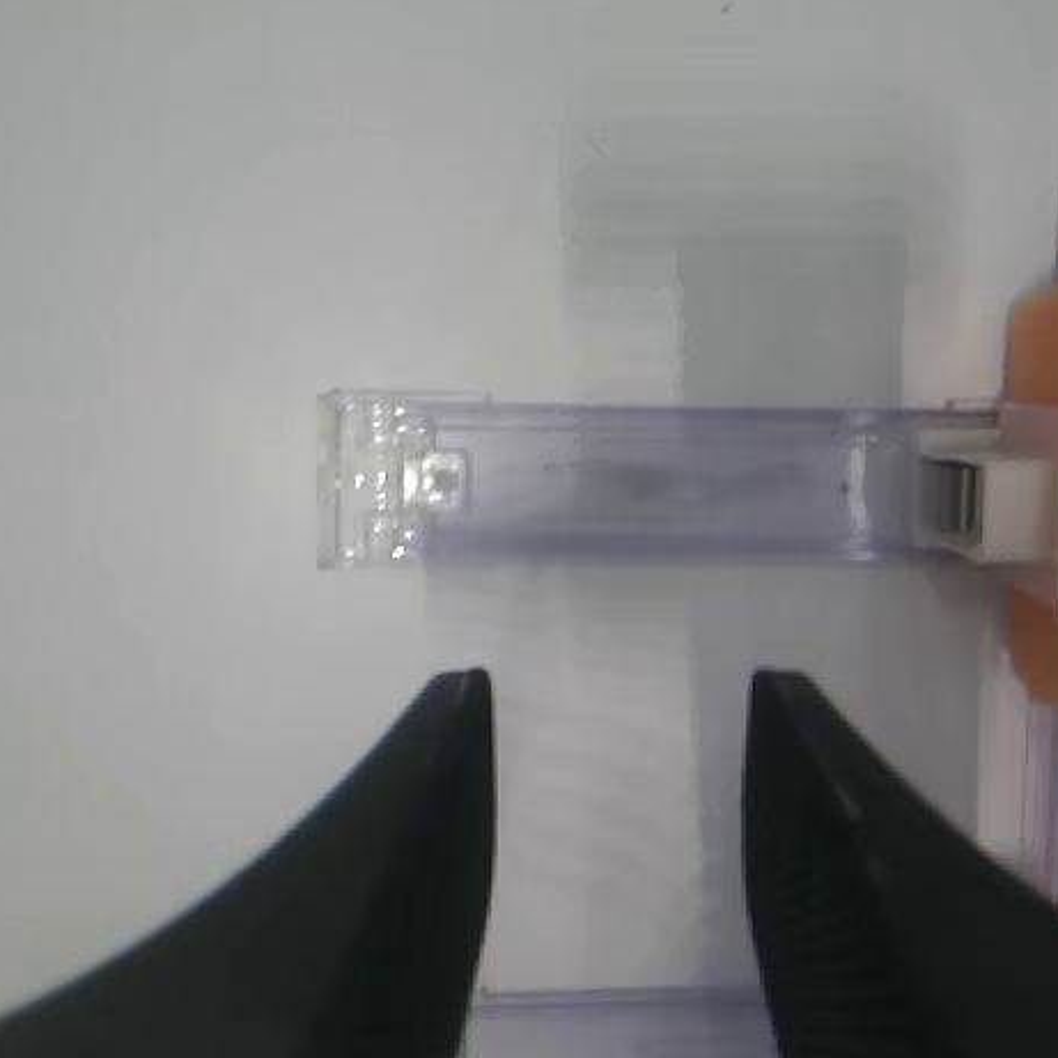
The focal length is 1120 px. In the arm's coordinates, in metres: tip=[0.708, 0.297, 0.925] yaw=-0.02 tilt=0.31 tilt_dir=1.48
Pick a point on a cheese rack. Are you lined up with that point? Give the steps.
Cheese rack: at (634, 478)
Going straight down, the gripper lands at: (597, 544)
Gap right in the picture ≈ 0.009 m
Gap up in the picture ≈ 0.015 m
Picture right, in the arm's axes = (cos(yaw), sin(yaw)) = (cos(-0.02), sin(-0.02)) = (1.000, -0.020)
Picture up, in the arm's axes = (-sin(yaw), cos(yaw)) = (0.020, 1.000)
Move = gap right × picture right + gap up × picture up = 0.009 × (1.000, -0.020) + 0.015 × (0.020, 1.000) = (0.009, 0.015) m
Target = tip + move = (0.708, 0.297) + (0.009, 0.015) = (0.717, 0.312) m
Length of the move = √(0.009² + 0.015²) = 0.017 m
Lined up (within 0.02 m)? 0.017 < 0.02, so yes
